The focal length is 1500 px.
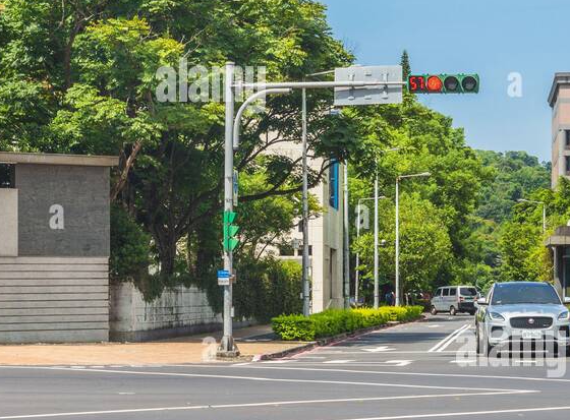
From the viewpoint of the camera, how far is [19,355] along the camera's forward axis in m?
34.6

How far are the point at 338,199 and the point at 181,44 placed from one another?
115 feet

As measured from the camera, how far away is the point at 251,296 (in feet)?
202

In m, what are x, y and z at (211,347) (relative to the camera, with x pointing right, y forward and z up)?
(-1.90, 38.78, -3.53)

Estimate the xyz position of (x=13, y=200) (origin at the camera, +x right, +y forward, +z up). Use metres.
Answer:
(-7.25, 39.92, 0.24)

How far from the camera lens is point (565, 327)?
32.9 meters

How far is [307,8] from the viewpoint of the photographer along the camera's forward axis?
47797mm

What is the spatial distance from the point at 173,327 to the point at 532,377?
23.9 m

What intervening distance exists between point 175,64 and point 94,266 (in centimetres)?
605

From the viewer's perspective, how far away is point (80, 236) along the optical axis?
41177 millimetres

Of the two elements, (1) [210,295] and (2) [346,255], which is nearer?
(1) [210,295]

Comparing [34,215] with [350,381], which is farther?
[34,215]

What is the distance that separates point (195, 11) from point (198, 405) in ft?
82.1

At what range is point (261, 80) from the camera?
146ft

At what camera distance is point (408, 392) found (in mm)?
23025

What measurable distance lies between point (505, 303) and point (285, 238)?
40.1 m

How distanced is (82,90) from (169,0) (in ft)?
12.4

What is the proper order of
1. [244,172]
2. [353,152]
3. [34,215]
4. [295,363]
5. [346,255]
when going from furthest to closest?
[346,255] → [244,172] → [353,152] → [34,215] → [295,363]

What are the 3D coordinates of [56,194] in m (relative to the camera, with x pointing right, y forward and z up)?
(-6.22, 40.71, 0.41)

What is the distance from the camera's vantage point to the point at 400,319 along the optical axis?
78344mm

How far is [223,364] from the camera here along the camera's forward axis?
32.8 meters

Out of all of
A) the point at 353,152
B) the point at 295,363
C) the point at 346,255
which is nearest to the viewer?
the point at 295,363

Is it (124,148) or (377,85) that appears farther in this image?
(124,148)
